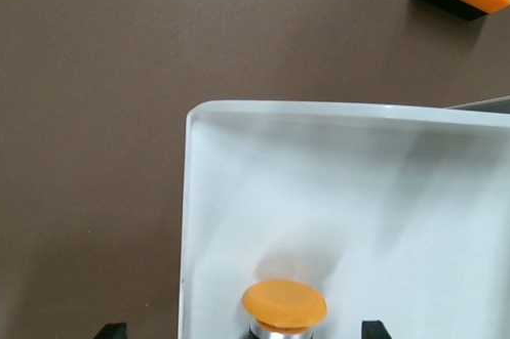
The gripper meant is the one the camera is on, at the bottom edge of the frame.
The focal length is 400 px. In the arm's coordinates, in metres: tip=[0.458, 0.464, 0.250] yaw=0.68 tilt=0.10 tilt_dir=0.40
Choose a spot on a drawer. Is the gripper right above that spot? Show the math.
Drawer: pixel (422, 195)
Going straight down, the gripper lands at: (243, 309)
Error right in the picture ≈ 0.092 m
Error up in the picture ≈ 0.047 m
Picture right, in the arm's axes = (cos(yaw), sin(yaw)) = (cos(0.68), sin(0.68)) = (0.778, 0.629)
Picture up, in the arm's axes = (-sin(yaw), cos(yaw)) = (-0.629, 0.778)
Move = error right × picture right + error up × picture up = 0.092 × (0.778, 0.629) + 0.047 × (-0.629, 0.778) = (0.042, 0.094) m
New position = tip + move = (0.458, 0.464) + (0.042, 0.094) = (0.500, 0.558) m
Distance to move = √(0.042² + 0.094²) = 0.103 m
Lined up (within 0.02 m)? 0.103 ≥ 0.02, so no
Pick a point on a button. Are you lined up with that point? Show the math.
Button: pixel (283, 306)
Going straight down, the gripper lands at: (243, 309)
Error right in the picture ≈ 0.017 m
Error up in the picture ≈ 0.004 m
Picture right, in the arm's axes = (cos(yaw), sin(yaw)) = (cos(0.68), sin(0.68)) = (0.778, 0.629)
Picture up, in the arm's axes = (-sin(yaw), cos(yaw)) = (-0.629, 0.778)
Move = error right × picture right + error up × picture up = 0.017 × (0.778, 0.629) + 0.004 × (-0.629, 0.778) = (0.011, 0.014) m
New position = tip + move = (0.458, 0.464) + (0.011, 0.014) = (0.469, 0.478) m
Distance to move = √(0.011² + 0.014²) = 0.018 m
Lined up (within 0.02 m)? 0.018 < 0.02, so yes
